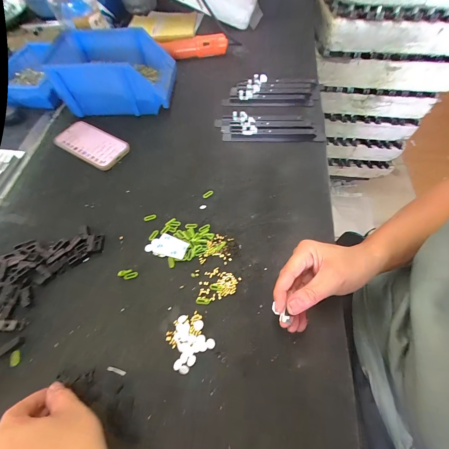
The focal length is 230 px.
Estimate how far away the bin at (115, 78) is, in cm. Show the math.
Opposite edges: (43, 71), (176, 69)
Real span across the line of sight: about 30.0 cm
Span in pixels = sqrt((176 - 43)^2 + (71 - 69)^2) = 133 px
Depth = focal length * real span / span in pixels = 230 * 30.0 / 133 = 51.9 cm
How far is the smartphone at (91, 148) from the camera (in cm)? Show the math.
Opposite edges: (63, 131), (121, 159)
Real span across the line of sight: about 13.6 cm
Span in pixels = sqrt((121 - 63)^2 + (159 - 131)^2) = 64 px
Depth = focal length * real span / span in pixels = 230 * 13.6 / 64 = 48.9 cm
